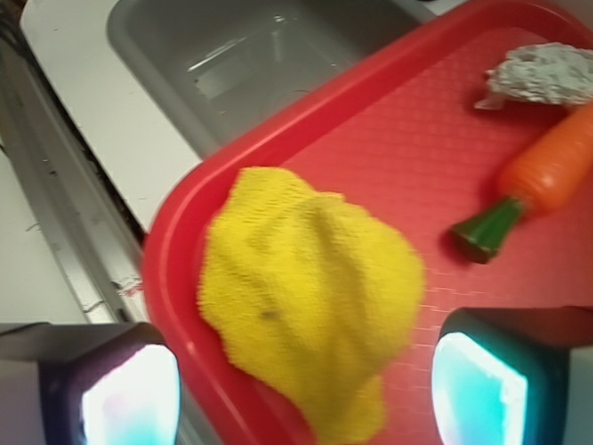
Question: How much farther from the viewer is the spot at pixel <533, 197> than the spot at pixel <242, 354>?
Answer: 20 mm

Question: How much farther from the viewer is the spot at pixel <579, 129> than the spot at pixel <379, 441>?
Answer: 24 mm

Question: the camera and the spot at pixel <233, 235> more than 210 mm apart?
Answer: no

Question: distance from camera to the spot at pixel <524, 209>?
Answer: 146 mm

Question: Estimate depth: the spot at pixel <566, 250>.
Answer: 153 mm

